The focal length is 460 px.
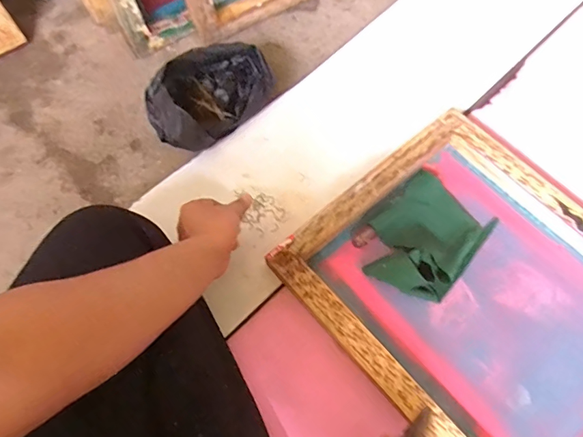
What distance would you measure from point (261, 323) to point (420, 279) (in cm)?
22.0

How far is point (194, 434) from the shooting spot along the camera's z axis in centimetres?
55.0

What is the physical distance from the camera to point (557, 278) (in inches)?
24.17

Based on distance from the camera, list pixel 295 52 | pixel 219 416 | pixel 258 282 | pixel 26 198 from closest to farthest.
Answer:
1. pixel 219 416
2. pixel 258 282
3. pixel 26 198
4. pixel 295 52

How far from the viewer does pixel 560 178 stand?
2.283 ft

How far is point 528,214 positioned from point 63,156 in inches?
28.35

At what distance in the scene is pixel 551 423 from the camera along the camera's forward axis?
550 mm

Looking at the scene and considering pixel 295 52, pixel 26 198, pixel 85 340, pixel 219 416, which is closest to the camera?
pixel 85 340

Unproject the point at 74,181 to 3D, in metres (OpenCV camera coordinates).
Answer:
(-0.339, -0.058, 0.715)

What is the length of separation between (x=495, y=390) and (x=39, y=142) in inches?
29.94

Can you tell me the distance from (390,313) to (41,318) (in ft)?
1.360

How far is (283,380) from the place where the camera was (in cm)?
58.7

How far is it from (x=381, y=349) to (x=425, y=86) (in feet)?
1.435

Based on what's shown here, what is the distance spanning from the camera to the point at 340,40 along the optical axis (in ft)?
2.673

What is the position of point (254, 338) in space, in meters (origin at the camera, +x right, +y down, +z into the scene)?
(-0.049, 0.159, 0.607)

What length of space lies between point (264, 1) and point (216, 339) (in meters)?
0.571

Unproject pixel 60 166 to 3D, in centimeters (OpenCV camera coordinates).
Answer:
(-36.5, -8.1, 72.4)

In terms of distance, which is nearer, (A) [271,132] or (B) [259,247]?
(B) [259,247]

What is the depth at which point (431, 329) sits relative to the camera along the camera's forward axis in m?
0.600

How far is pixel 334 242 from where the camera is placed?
65.7 cm

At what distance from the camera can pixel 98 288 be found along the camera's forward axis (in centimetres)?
40.7

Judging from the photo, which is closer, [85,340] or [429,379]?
[85,340]

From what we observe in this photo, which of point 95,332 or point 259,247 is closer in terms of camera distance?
point 95,332
